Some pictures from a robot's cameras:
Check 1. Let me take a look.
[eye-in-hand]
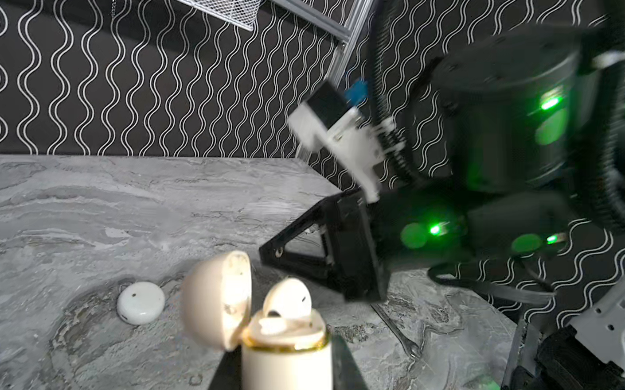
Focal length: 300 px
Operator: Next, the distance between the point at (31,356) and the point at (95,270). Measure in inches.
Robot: 4.3 inches.
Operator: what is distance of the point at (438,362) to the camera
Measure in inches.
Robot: 19.1 inches.
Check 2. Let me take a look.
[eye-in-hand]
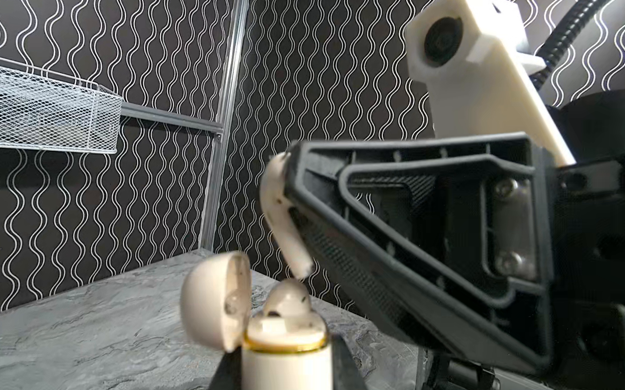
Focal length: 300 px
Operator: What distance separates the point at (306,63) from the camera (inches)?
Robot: 34.9 inches.
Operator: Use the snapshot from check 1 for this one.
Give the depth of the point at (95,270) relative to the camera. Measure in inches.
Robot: 13.9 inches.
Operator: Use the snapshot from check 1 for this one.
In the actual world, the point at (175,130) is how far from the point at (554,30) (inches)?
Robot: 27.7 inches.
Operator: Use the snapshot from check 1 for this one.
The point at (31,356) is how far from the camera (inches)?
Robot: 10.1 inches.
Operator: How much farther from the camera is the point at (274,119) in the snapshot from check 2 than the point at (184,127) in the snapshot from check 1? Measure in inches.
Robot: 9.7 inches.
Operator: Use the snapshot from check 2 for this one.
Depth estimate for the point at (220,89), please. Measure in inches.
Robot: 38.6 inches.
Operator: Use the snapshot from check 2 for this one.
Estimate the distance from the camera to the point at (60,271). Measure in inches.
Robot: 25.1 inches.
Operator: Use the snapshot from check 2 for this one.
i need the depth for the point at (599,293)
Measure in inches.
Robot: 3.3 inches.
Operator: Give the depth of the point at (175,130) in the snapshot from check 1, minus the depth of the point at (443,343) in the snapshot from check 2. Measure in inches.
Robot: 23.3 inches.
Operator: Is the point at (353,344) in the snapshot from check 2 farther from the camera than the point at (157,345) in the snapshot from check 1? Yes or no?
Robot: Yes.
